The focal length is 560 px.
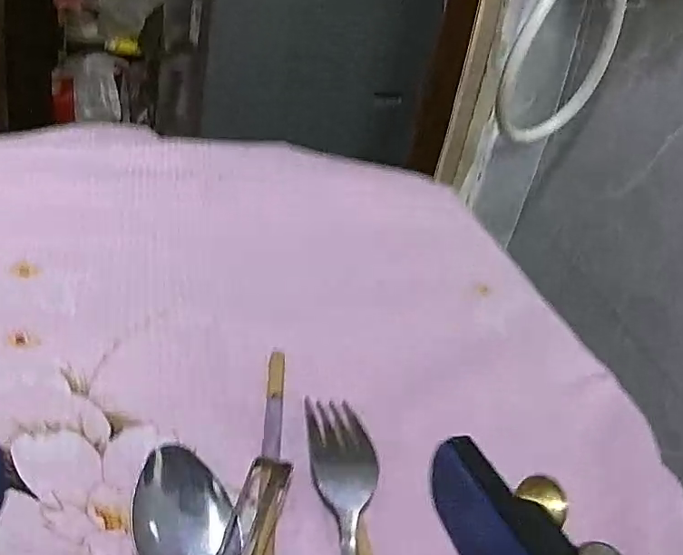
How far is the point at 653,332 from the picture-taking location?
64.7 cm

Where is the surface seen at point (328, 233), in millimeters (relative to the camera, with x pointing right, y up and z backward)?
(-8, 28, -355)

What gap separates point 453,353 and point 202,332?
0.131 metres

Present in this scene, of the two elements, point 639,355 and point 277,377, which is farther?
point 639,355

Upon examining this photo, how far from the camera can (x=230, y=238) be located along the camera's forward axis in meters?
0.320

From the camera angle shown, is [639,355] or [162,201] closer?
[162,201]

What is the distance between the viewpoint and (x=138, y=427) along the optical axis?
205 millimetres

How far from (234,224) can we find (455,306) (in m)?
0.141

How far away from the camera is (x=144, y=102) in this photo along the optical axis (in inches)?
59.57

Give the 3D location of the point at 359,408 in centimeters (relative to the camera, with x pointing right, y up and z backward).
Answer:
(0.9, -5.8, -24.6)

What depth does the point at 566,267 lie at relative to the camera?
2.645 ft

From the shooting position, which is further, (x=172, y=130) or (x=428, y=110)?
(x=172, y=130)

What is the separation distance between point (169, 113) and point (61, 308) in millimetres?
1192

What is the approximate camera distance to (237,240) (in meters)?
0.319

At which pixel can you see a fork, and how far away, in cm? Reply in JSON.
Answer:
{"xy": [346, 500], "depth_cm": 19.4}

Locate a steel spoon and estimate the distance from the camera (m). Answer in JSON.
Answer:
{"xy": [180, 522], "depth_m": 0.162}

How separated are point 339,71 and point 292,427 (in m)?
0.963

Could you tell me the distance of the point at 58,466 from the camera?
179 mm

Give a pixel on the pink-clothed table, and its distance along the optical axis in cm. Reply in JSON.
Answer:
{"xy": [229, 246], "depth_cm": 31.4}

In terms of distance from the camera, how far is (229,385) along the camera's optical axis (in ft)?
0.773
